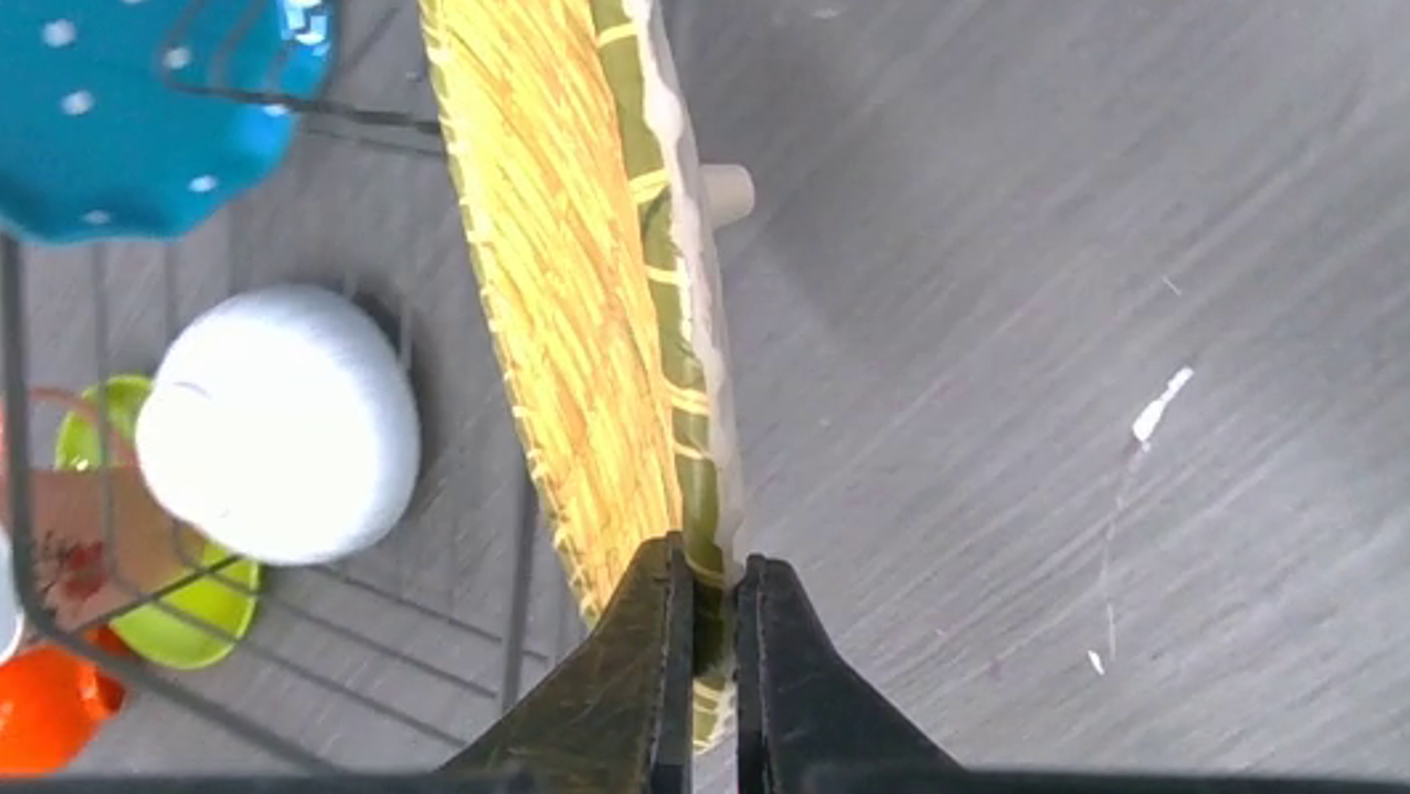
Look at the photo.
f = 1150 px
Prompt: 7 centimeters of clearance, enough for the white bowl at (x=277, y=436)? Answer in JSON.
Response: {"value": false}

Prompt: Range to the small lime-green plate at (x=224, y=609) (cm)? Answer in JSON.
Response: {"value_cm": 57.0}

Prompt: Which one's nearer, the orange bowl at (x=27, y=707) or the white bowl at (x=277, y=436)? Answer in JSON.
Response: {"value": "white bowl"}

